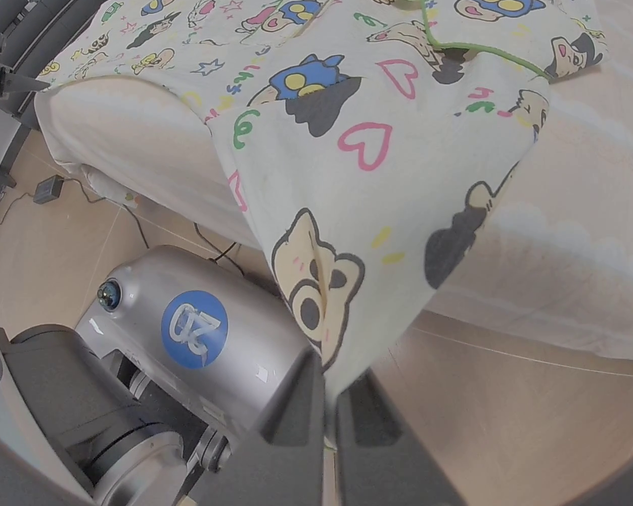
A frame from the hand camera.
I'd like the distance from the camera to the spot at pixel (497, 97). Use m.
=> 0.085 m
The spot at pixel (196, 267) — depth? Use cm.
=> 35.0 cm
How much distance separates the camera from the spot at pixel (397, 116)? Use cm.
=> 9.3 cm
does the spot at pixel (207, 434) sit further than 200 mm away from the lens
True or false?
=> True
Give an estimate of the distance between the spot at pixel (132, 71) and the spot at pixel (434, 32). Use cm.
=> 24.6 cm
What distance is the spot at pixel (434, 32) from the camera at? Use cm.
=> 10.3 cm
